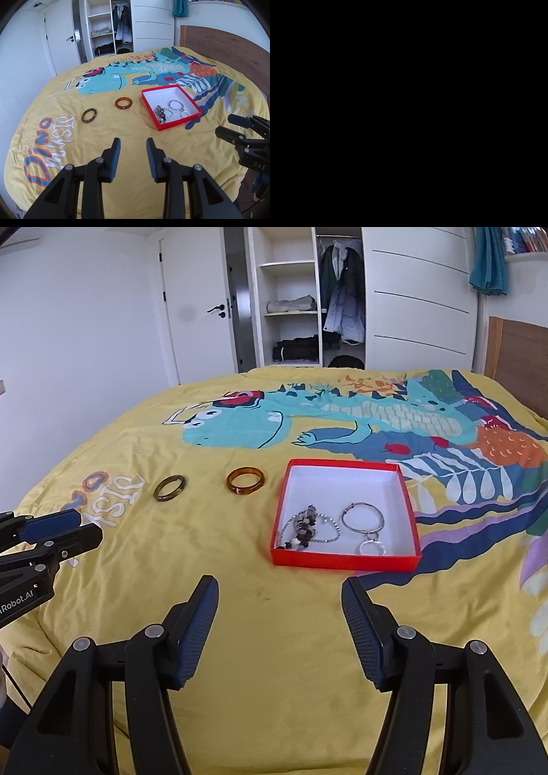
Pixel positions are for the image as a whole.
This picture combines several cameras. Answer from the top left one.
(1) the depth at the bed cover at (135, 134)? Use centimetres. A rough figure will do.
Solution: 35
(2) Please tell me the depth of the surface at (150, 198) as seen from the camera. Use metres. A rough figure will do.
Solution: 0.19
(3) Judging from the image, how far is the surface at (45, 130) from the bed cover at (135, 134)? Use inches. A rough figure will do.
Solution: 17
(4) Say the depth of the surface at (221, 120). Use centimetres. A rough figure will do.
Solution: 34
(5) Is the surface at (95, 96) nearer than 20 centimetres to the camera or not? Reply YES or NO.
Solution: NO.
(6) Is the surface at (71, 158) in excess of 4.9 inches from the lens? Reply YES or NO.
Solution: YES.
